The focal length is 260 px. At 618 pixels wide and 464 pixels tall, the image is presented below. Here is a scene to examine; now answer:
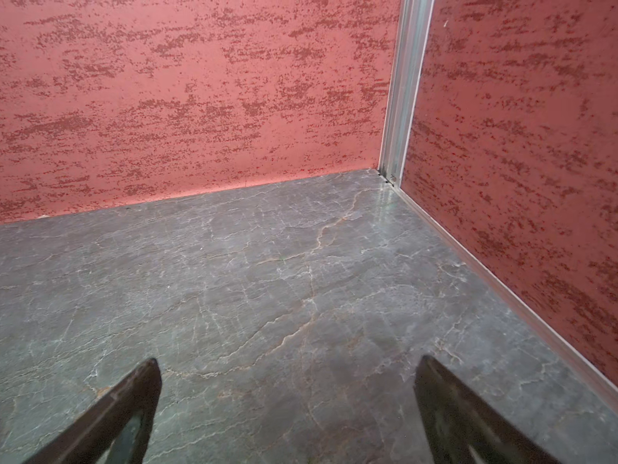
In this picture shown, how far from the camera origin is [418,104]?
43.7 centimetres

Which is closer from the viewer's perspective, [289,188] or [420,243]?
[420,243]

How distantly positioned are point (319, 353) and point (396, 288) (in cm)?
10.3

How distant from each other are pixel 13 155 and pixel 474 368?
627mm

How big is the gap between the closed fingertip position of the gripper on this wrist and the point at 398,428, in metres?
0.134

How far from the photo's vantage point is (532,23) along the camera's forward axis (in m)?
0.264

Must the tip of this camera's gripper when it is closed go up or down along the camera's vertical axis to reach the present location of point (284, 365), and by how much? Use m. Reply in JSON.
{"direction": "down", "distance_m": 0.053}

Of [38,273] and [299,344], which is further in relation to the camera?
[38,273]

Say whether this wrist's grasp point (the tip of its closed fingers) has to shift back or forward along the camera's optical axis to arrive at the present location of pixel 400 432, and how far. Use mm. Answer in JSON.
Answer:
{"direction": "forward", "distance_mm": 86}

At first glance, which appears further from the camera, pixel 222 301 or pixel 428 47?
pixel 428 47

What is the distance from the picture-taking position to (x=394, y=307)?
0.256 meters

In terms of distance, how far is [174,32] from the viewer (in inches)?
12.83

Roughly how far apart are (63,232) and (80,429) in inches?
16.73

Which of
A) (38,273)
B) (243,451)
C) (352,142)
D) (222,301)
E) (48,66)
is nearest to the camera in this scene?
(243,451)

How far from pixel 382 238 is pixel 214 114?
30.6 cm

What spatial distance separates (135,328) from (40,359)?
0.260 ft

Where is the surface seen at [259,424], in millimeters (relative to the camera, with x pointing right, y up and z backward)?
(-35, -125, -181)

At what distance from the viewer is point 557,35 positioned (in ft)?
0.812

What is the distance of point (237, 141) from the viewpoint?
428 millimetres

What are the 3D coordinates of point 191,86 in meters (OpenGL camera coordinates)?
(-0.175, 0.202, -0.366)

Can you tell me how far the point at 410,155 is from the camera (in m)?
0.481

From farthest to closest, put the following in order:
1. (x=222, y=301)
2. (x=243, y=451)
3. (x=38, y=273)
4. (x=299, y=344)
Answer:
1. (x=38, y=273)
2. (x=222, y=301)
3. (x=299, y=344)
4. (x=243, y=451)

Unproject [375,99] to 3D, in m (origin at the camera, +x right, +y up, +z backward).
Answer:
(0.111, 0.214, -0.455)

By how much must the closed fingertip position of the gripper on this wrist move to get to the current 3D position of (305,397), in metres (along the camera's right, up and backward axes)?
(0.007, -0.065, -0.100)

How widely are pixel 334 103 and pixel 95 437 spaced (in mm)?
463

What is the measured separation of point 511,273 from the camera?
1.088 feet

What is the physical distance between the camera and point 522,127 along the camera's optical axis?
28.9cm
